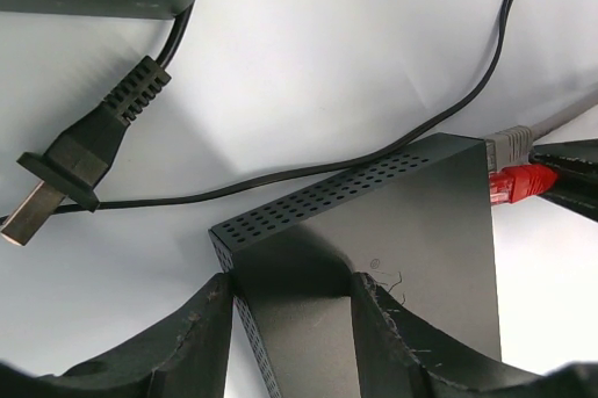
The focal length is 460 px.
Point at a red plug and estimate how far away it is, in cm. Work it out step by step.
Position in the image: (516, 183)
Endpoints: (521, 166), (525, 197)
Size in the image = √((525 - 521)² + (197 - 166)²) = 31 px
Actual size ≈ 1.3 cm
Distance from the camera = focal length · actual size / size in the image = 460 · 1.3 / 31 = 19.3 cm
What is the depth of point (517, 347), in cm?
25.0
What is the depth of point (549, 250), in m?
0.237
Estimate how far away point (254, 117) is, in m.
0.147
